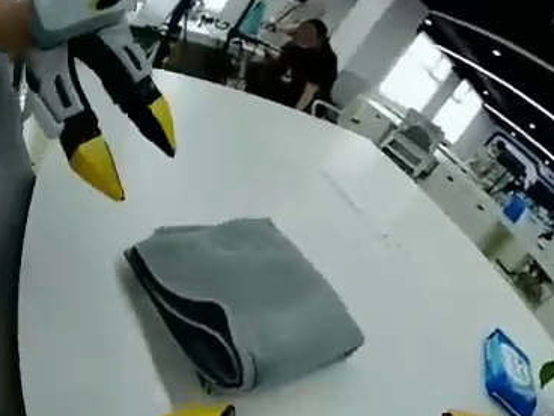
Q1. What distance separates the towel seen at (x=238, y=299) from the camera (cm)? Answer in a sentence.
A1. In camera coordinates, the towel seen at (x=238, y=299) has a depth of 24.5 centimeters.

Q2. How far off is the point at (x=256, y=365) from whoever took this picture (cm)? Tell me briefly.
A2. The point at (x=256, y=365) is at a depth of 17.6 centimeters.

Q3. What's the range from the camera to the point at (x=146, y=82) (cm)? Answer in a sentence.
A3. In this image, the depth of the point at (x=146, y=82) is roughly 22.7 centimeters.

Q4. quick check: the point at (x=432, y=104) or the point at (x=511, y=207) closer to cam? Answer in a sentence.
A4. The point at (x=432, y=104) and the point at (x=511, y=207) differ in depth, and the closer of them is the point at (x=511, y=207).

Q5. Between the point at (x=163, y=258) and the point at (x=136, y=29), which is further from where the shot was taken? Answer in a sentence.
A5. Between the point at (x=136, y=29) and the point at (x=163, y=258), the one lying at greater depth is the point at (x=136, y=29).

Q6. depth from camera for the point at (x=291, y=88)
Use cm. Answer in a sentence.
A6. From where the picture was taken, the point at (x=291, y=88) is about 236.6 centimeters away.

